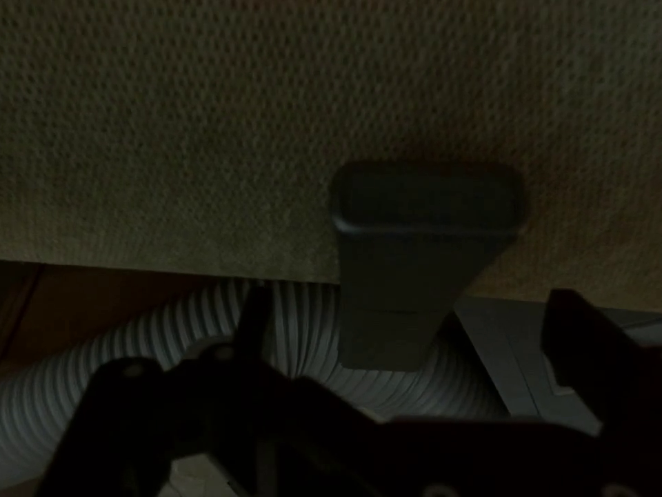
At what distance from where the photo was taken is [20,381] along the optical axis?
0.574 meters

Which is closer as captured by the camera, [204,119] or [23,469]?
[204,119]

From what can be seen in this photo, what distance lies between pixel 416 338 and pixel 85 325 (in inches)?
25.61

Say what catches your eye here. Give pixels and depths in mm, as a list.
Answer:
- dark remote (407,266): 166 mm

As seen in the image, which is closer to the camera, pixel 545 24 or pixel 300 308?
pixel 545 24

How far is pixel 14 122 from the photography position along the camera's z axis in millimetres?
155

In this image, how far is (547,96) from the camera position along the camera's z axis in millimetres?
155

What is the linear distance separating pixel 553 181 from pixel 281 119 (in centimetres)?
9.6

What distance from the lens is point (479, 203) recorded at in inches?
5.56

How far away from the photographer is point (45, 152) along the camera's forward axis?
16.3cm

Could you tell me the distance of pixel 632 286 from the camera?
0.762 ft

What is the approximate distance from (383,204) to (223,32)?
65 mm

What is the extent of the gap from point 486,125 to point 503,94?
0.011m

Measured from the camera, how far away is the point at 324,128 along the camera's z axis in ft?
0.531

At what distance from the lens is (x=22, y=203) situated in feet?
0.592

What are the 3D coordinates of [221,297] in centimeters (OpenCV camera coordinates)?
(-12.2, 5.4, 55.4)

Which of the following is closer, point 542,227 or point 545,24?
point 545,24

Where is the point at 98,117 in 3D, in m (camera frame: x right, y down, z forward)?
(-0.072, -0.041, 0.155)
